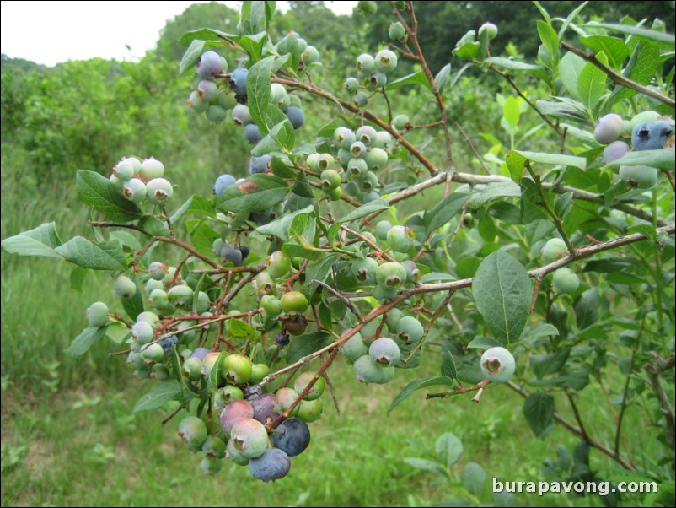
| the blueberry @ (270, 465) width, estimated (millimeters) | 14 |
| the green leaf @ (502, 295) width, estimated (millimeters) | 22 |
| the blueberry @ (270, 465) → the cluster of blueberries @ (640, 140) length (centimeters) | 16 |
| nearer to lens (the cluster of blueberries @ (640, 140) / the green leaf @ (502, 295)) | cluster of blueberries |
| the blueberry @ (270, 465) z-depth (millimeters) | 281 |
